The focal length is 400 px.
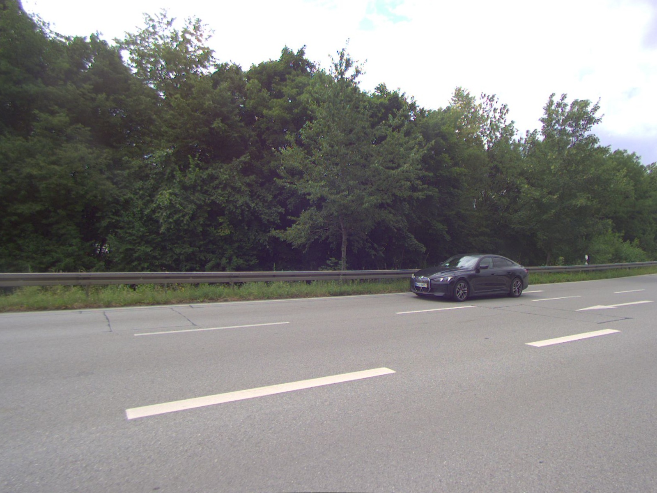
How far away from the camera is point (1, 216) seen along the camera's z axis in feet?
57.6

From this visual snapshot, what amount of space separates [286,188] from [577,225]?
18.6 m

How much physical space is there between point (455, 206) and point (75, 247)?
21167 millimetres

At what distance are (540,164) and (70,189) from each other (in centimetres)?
2746

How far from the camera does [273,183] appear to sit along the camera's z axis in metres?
21.2

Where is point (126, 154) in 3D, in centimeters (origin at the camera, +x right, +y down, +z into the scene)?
(-1099, -482, 2200)

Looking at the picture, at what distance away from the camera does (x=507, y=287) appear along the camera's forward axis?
45.7 feet

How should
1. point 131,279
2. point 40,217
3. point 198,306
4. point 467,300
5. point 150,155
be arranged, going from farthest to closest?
point 150,155 → point 40,217 → point 467,300 → point 131,279 → point 198,306

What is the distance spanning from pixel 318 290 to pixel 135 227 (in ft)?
35.7

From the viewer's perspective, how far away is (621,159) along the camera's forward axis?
42.7m

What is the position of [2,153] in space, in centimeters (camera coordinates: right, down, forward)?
(-1422, -390, 1761)

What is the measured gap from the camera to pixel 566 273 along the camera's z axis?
2232cm

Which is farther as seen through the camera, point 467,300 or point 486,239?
point 486,239

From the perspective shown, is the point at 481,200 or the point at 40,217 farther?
the point at 481,200

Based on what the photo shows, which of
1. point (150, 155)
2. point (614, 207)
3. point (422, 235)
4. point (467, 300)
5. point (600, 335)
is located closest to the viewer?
point (600, 335)

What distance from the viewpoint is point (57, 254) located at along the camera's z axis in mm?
18256

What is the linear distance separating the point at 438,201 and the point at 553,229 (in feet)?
24.4

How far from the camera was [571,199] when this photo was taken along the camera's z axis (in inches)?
979

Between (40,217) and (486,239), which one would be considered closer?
(40,217)

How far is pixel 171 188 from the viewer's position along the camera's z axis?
1904 centimetres

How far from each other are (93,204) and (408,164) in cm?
1827

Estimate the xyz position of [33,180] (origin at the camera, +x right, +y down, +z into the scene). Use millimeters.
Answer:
(-12631, -2692, 17300)

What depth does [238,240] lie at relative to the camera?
2368 cm
